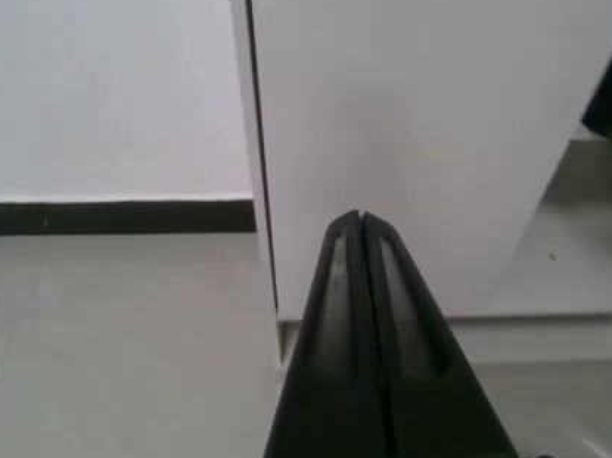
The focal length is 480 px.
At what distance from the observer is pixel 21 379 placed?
2.264ft

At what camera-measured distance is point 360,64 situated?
0.353 metres

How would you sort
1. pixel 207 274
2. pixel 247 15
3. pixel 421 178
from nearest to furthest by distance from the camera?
pixel 247 15 < pixel 421 178 < pixel 207 274

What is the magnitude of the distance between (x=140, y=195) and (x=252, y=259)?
21.6cm

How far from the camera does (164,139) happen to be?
736 millimetres

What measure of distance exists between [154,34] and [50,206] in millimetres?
364

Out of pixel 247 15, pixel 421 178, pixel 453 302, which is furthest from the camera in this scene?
pixel 453 302

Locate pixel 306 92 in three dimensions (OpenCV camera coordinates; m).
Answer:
(-0.001, -0.104, 0.367)

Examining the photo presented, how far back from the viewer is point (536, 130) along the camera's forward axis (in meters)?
0.397

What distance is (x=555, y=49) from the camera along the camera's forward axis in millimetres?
347

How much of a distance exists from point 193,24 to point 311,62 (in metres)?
0.336

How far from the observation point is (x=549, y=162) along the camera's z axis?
1.386 feet

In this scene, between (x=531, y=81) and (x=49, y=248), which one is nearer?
(x=531, y=81)

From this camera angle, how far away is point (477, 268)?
527 millimetres

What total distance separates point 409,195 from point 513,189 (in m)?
0.100

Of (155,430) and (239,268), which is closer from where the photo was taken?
(155,430)

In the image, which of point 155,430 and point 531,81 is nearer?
point 531,81

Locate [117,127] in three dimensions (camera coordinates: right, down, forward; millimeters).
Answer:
(-282, -151, 722)

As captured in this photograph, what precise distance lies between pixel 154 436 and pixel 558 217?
65.7 cm

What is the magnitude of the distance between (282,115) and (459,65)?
0.139m

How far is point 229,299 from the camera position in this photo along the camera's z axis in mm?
776

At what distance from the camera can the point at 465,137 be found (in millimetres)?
401

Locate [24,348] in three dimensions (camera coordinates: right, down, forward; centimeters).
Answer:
(-42.9, 18.2, 72.2)
